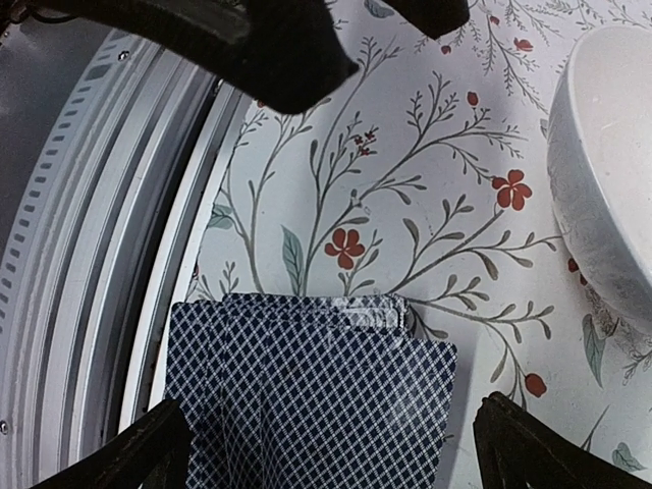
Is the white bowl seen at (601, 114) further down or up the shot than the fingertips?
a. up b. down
a

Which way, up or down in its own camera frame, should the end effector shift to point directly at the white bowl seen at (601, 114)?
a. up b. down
a

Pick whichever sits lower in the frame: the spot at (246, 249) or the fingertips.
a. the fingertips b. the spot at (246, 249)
a

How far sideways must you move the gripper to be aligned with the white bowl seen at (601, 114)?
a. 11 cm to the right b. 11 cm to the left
a

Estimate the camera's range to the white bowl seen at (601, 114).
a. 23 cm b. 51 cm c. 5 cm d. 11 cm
d

